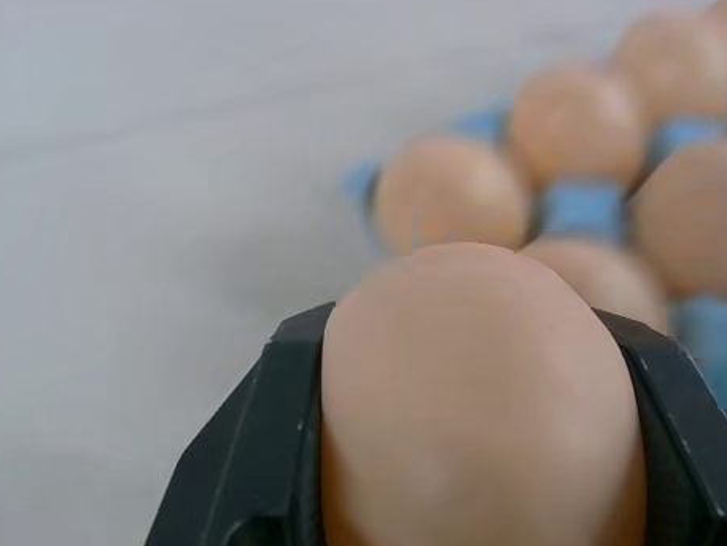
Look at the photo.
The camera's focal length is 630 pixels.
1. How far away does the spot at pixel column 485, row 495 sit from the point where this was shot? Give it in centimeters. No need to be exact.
6 centimeters
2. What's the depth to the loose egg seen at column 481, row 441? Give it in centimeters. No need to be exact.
6 centimeters
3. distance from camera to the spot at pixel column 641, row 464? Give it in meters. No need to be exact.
0.06 meters
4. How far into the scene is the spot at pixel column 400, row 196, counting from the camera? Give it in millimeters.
151 millimeters
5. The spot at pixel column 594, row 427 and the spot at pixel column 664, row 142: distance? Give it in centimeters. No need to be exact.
13 centimeters
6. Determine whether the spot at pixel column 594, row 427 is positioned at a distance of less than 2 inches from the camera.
no
